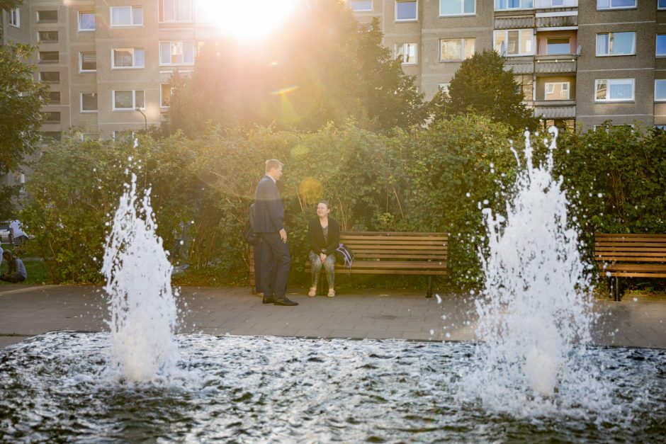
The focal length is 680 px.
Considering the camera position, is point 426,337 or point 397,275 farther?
point 397,275

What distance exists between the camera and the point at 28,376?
225 inches

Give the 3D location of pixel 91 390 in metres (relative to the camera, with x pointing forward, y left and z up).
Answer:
(5.30, 1.89, -1.32)

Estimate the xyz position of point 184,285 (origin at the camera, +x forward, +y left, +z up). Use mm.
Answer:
(12398, 2706, -1162)

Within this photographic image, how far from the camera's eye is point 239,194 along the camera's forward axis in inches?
475

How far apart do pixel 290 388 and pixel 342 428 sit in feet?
3.28

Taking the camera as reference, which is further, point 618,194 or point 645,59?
point 645,59

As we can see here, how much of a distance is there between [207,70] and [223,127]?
6499 millimetres

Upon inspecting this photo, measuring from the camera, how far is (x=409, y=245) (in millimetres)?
11125

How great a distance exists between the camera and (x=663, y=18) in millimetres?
47500

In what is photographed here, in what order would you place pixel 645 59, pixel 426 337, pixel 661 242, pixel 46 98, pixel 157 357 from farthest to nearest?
pixel 645 59
pixel 46 98
pixel 661 242
pixel 426 337
pixel 157 357

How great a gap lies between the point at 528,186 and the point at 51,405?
28.0 feet

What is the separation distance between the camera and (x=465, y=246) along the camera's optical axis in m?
11.3

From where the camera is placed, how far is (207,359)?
6285 mm

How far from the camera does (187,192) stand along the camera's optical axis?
41.7ft

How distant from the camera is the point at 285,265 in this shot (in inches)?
401

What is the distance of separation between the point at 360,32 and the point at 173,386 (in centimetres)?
3288

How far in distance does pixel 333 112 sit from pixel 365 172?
19.5 meters

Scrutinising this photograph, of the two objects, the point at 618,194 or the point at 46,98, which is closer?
the point at 618,194

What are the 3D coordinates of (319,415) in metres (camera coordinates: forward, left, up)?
(4.63, 0.09, -1.32)

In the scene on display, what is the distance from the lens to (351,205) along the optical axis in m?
11.9

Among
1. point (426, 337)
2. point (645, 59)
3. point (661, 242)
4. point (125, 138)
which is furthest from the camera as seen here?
point (645, 59)

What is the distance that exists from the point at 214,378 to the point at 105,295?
646cm
